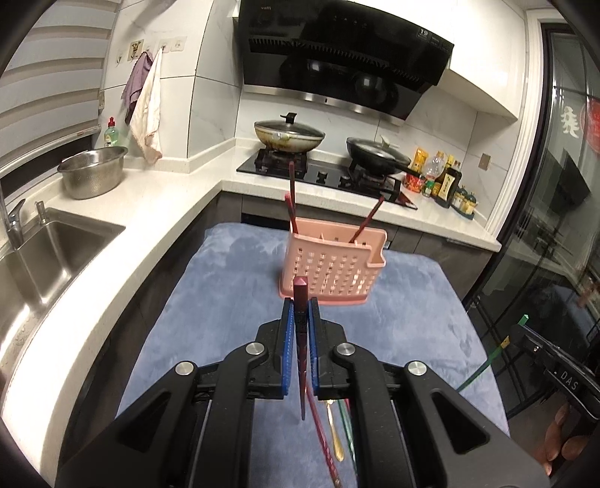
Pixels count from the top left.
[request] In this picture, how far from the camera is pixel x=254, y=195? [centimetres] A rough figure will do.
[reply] about 77 centimetres
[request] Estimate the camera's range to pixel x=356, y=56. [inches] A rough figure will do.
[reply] about 29 inches
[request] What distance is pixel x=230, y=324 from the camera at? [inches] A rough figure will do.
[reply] about 14 inches
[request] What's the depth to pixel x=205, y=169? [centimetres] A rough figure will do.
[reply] about 79 centimetres
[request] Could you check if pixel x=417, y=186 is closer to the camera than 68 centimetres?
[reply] no
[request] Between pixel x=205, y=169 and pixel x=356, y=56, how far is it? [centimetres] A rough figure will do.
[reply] about 80 centimetres
